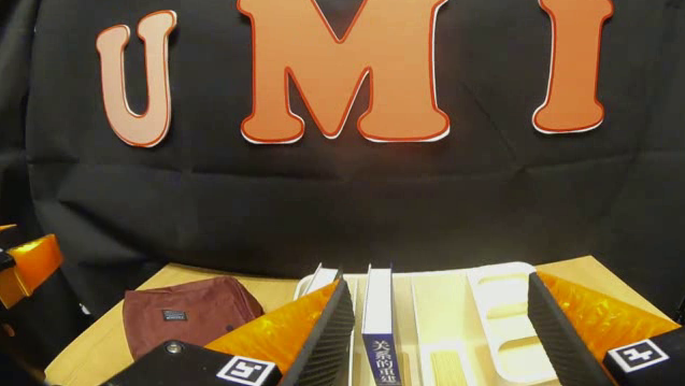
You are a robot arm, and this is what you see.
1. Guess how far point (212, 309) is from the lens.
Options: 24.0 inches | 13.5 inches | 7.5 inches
24.0 inches
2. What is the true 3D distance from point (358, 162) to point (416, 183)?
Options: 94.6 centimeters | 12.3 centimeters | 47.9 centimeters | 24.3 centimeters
12.3 centimeters
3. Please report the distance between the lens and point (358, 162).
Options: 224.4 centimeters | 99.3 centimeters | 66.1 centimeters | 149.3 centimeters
66.1 centimeters
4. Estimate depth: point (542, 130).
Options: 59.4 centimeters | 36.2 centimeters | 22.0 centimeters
59.4 centimeters
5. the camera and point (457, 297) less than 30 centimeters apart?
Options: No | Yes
No
